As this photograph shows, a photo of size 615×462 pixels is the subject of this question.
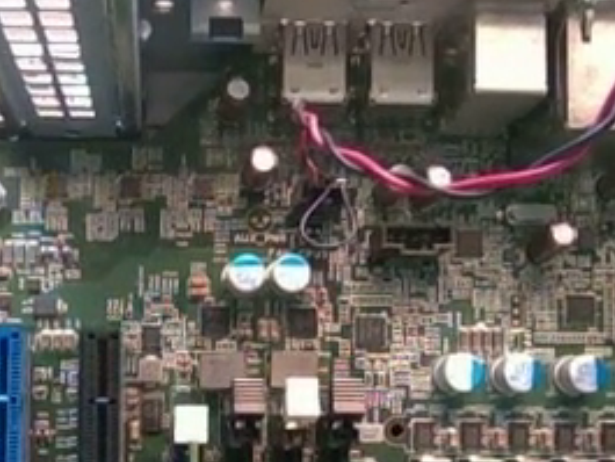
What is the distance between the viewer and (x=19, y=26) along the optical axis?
0.145 metres

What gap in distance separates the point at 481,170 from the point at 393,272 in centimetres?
3.0

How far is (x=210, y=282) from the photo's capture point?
0.199m

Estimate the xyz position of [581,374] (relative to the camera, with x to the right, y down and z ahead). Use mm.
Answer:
(57, 31, 199)

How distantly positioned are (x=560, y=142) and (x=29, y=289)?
11.3 centimetres

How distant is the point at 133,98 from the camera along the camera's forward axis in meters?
0.181

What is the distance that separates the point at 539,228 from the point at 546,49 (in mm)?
41

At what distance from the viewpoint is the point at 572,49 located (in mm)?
189

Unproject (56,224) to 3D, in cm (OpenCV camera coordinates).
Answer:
(-5.4, -0.2, 19.6)

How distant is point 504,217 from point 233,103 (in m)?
0.065

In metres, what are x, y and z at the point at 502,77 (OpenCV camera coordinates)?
(0.036, -0.028, 0.187)

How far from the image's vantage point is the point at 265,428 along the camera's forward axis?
18.9cm

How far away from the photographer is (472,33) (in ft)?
0.625

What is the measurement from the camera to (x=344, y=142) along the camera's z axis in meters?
0.208

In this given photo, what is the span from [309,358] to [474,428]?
3.9 centimetres

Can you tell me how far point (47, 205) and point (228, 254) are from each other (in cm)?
4.1

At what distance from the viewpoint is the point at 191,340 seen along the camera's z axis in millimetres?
196

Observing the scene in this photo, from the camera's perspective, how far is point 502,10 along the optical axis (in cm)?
18.9
